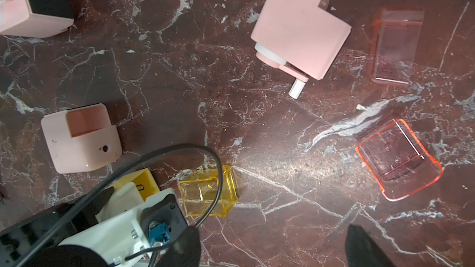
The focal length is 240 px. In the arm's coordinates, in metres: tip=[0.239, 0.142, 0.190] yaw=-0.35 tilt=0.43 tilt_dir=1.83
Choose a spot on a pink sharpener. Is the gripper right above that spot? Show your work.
Pink sharpener: at (299, 35)
Going straight down, the gripper lands at: (314, 132)
Error right in the picture ≈ -0.008 m
Error up in the picture ≈ 0.092 m
Picture right, in the arm's axes = (cos(yaw), sin(yaw)) = (cos(-0.35), sin(-0.35)) = (0.939, -0.343)
Picture up, in the arm's axes = (-sin(yaw), cos(yaw)) = (0.343, 0.939)
Move = error right × picture right + error up × picture up = -0.008 × (0.939, -0.343) + 0.092 × (0.343, 0.939) = (0.024, 0.089) m
Goal = tip + move = (0.239, 0.142) + (0.024, 0.089) = (0.263, 0.231) m
Distance to move = √(0.024² + 0.089²) = 0.092 m
Lined up (within 0.02 m)? 0.092 ≥ 0.02, so no
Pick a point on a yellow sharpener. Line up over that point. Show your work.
Yellow sharpener: at (197, 186)
Going straight down, the gripper lands at: (314, 132)
Error right in the picture ≈ -0.157 m
Error up in the picture ≈ -0.081 m
Picture right, in the arm's axes = (cos(yaw), sin(yaw)) = (cos(-0.35), sin(-0.35)) = (0.939, -0.343)
Picture up, in the arm's axes = (-sin(yaw), cos(yaw)) = (0.343, 0.939)
Move = error right × picture right + error up × picture up = -0.157 × (0.939, -0.343) + (-0.081) × (0.343, 0.939) = (-0.175, -0.022) m
Goal = tip + move = (0.239, 0.142) + (-0.175, -0.022) = (0.064, 0.120) m
Distance to move = √((-0.175)² + (-0.022)²) = 0.176 m
Lined up already (within 0.02 m)? 0.176 ≥ 0.02, so no
